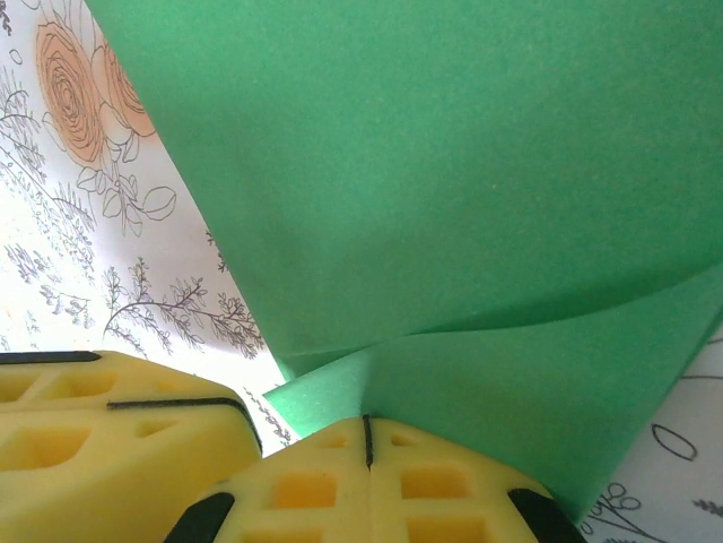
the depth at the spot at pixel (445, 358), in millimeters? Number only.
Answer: 72
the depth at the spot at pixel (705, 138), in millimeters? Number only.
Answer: 44
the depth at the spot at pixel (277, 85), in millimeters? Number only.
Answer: 75
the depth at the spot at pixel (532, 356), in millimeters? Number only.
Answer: 61
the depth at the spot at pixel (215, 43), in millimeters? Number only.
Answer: 81
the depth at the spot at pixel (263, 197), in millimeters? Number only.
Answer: 87
